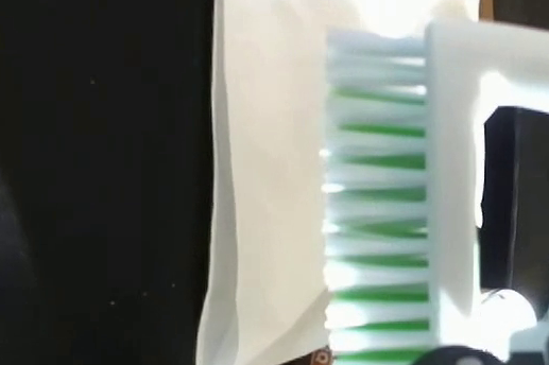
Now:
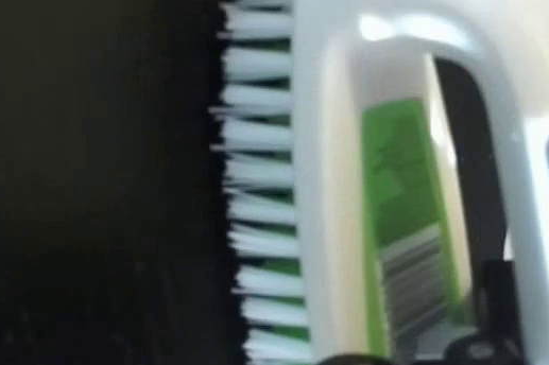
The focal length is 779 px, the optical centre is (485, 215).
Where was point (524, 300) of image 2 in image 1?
moved
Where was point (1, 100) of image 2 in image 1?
out of view
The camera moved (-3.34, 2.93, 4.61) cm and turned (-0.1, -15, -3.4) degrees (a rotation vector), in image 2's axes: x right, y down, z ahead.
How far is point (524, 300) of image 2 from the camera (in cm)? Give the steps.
Match in image 1: it moved, so can't triangulate
Depth ≈ 13.3 cm
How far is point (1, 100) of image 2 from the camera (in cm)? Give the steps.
Match in image 1: out of view, so can't triangulate
Depth ≈ 11.4 cm
